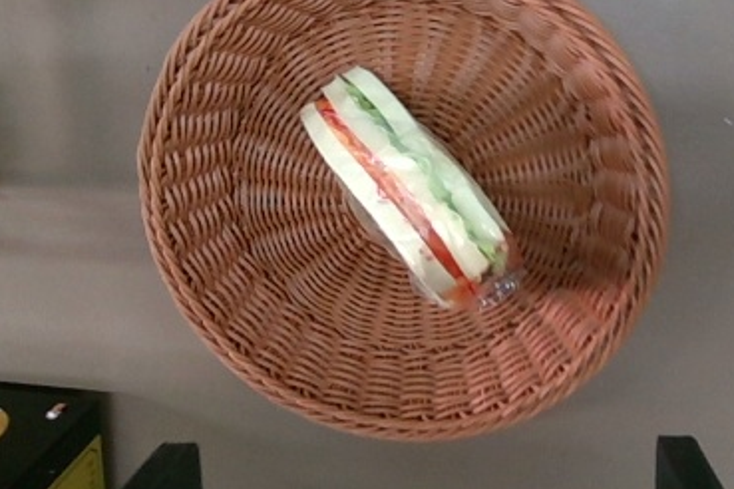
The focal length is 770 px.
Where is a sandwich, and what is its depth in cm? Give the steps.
Location: (410, 185)
Edges: (372, 223), (455, 160)
Apparent size = √((455 - 372)² + (223 - 160)²) = 104 px
Actual size ≈ 5.1 cm
Distance = focal length · actual size / apparent size = 770 · 5.1 / 104 = 37.8 cm
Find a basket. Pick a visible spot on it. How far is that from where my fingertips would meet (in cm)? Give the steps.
Where the fingertips would meet: pixel (424, 415), depth ≈ 16.3 cm
Basket: pixel (227, 277), depth ≈ 47.0 cm
Ahead = object depth - fingertip depth = 47.0 - 16.3 = 30.7 cm
Right of the fingertips ≈ -14.3 cm
Down from the fingertips ≈ 1.4 cm
Total distance = √(ahead² + right² + down²) = √(30.7² + (-14.3)² + 1.4²) = 33.9 cm
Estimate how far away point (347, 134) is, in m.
0.41
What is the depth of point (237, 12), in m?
0.40
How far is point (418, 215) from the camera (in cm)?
37.3
